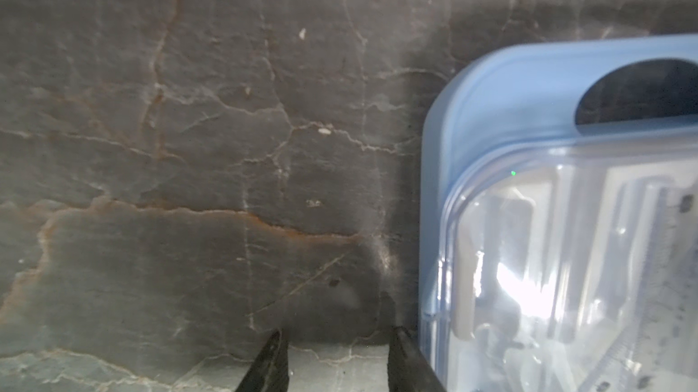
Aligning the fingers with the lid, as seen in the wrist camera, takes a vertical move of 40 mm up.
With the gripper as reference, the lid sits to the right.
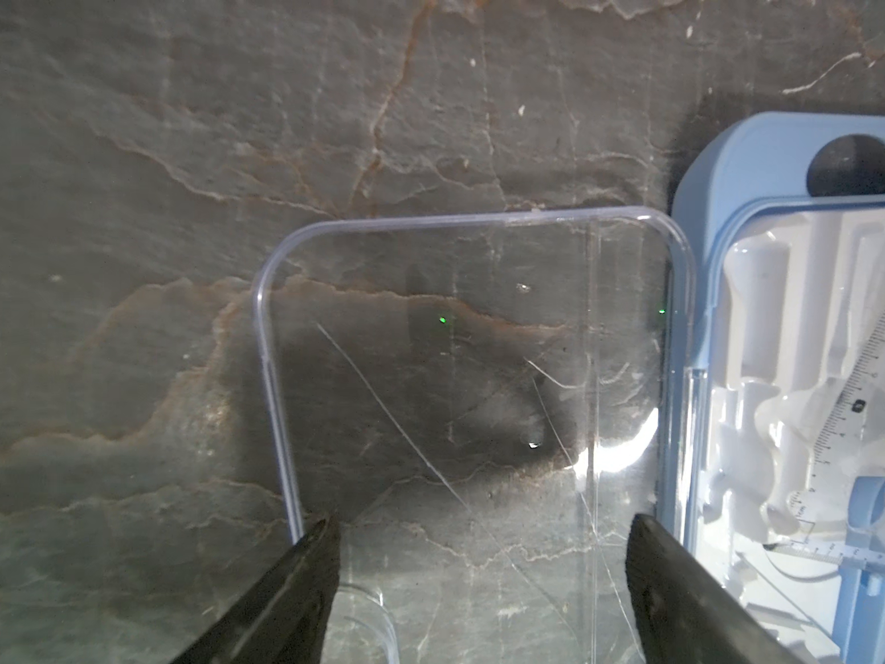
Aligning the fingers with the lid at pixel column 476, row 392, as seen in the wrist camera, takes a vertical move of 28 mm up.
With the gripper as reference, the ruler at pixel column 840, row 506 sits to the right.
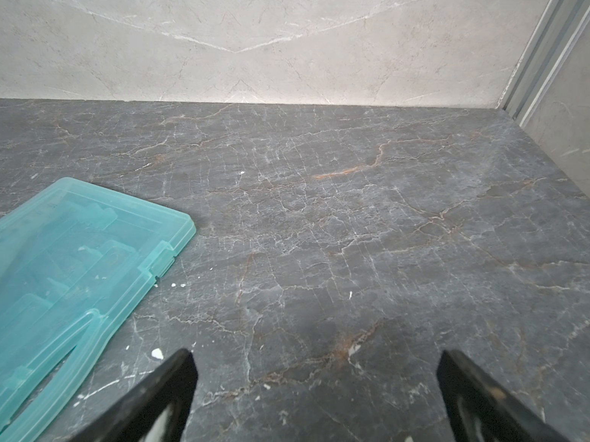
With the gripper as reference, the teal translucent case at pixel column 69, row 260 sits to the left.
